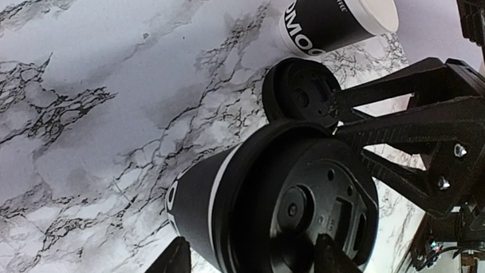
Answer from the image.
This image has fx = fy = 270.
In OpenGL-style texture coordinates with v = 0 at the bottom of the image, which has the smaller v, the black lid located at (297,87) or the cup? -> The black lid.
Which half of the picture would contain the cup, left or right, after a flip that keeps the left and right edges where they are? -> Right.
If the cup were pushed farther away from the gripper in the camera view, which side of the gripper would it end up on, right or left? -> Right.
